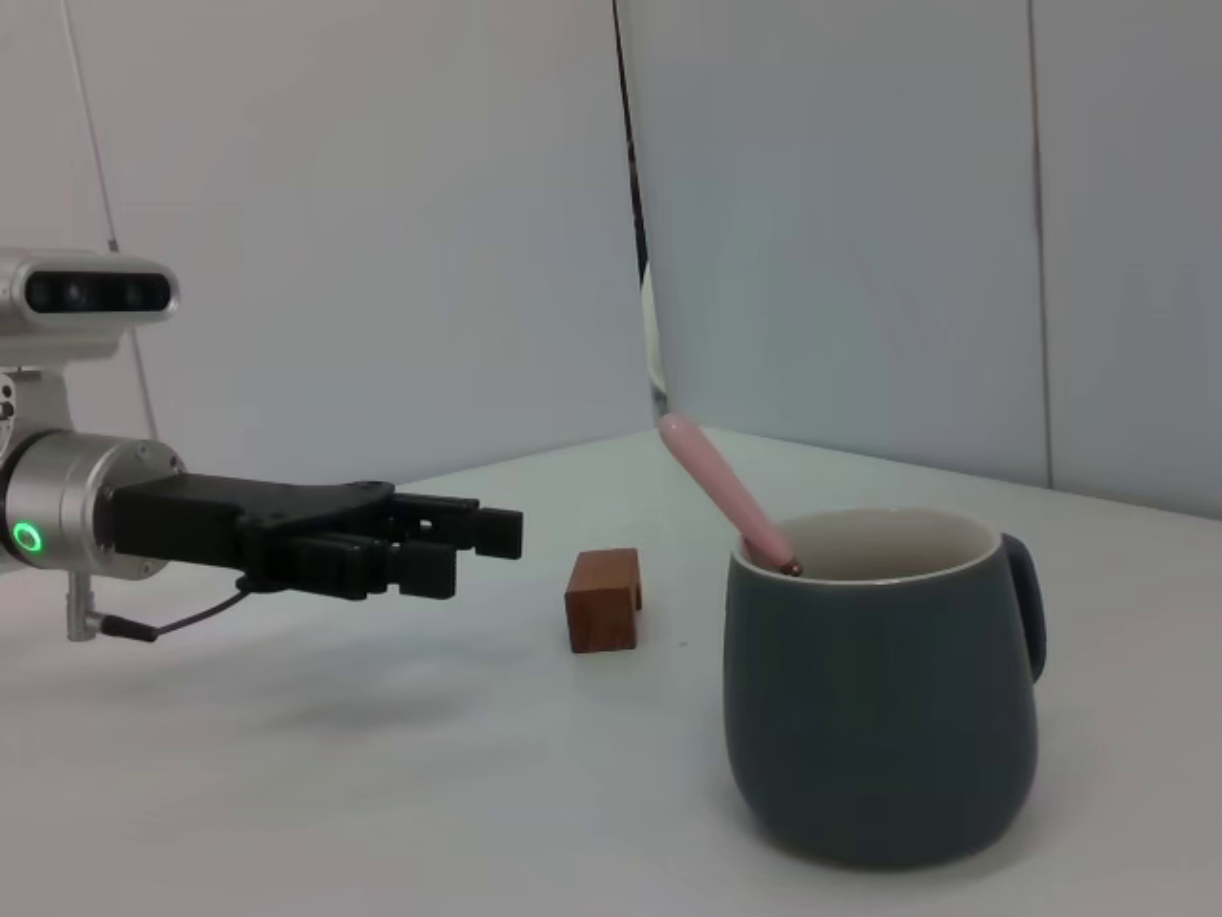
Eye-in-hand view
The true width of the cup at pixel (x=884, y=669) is 9 cm.
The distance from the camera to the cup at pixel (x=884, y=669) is 31 cm.
